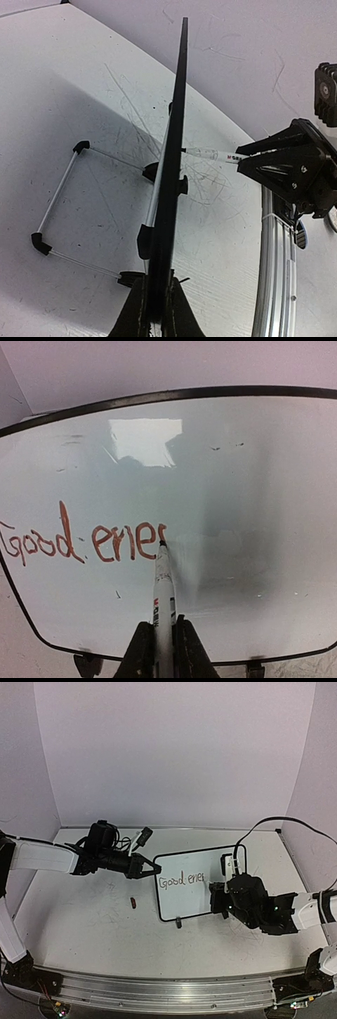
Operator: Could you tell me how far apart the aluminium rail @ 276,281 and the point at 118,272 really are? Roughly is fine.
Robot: about 30cm
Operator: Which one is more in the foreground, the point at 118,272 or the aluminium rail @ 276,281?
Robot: the point at 118,272
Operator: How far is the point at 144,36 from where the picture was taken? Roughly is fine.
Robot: about 59cm
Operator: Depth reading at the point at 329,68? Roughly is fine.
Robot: about 16cm
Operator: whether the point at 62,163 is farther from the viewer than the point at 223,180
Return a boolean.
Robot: false
